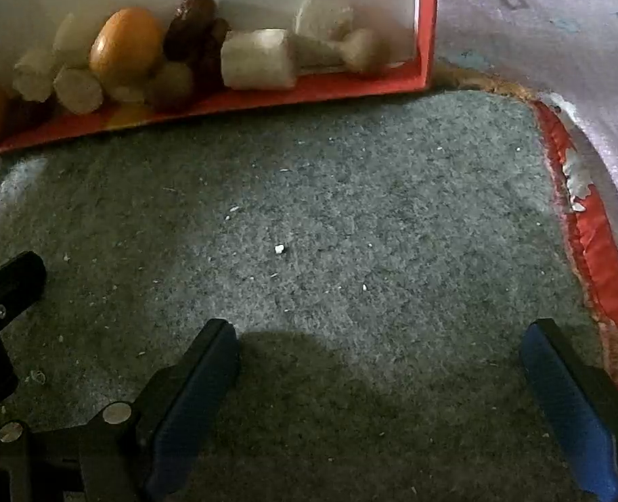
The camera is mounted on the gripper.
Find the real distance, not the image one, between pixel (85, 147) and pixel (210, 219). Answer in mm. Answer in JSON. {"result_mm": 93}
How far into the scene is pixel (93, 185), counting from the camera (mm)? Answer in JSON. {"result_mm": 170}
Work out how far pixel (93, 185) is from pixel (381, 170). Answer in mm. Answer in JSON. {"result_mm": 127}
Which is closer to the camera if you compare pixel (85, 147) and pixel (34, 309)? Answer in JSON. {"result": "pixel (34, 309)"}
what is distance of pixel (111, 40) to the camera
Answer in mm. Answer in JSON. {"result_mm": 143}
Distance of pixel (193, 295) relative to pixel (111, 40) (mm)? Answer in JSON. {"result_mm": 108}
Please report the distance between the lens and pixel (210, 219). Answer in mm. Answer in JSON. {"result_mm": 151}
